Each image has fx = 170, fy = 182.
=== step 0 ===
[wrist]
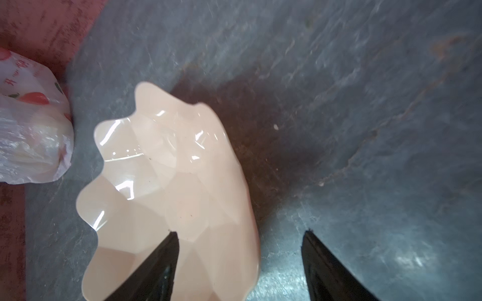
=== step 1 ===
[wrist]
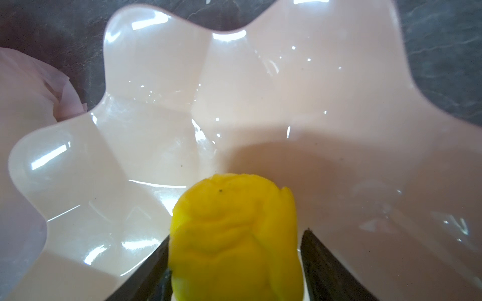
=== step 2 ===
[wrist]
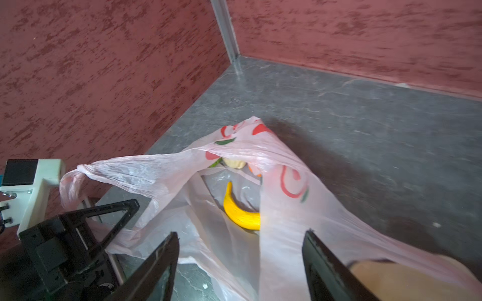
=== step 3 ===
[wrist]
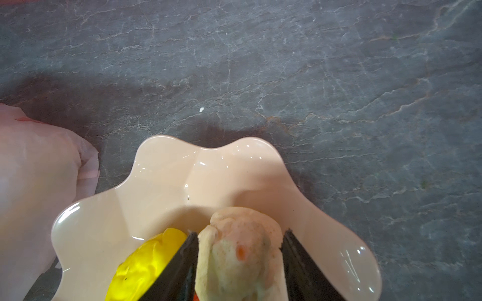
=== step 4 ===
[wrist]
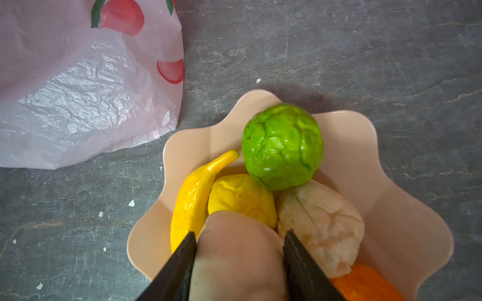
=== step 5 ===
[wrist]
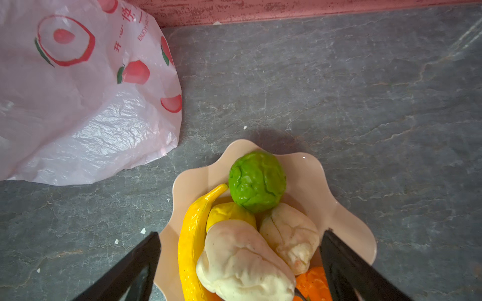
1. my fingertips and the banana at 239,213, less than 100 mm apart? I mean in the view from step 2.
no
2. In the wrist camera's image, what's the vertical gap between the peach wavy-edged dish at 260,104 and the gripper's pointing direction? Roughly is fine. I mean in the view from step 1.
up: 64 mm
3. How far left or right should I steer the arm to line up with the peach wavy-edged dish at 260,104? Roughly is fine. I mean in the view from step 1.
right: 14 mm
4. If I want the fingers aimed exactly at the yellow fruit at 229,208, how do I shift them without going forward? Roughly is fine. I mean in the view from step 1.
left: 3 mm, then up: 31 mm
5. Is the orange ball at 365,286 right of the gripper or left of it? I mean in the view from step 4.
right
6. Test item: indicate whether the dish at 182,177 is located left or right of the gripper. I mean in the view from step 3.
left
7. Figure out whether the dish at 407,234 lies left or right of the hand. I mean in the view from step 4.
right
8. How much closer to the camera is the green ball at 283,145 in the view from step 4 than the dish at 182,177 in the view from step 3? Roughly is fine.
50 mm
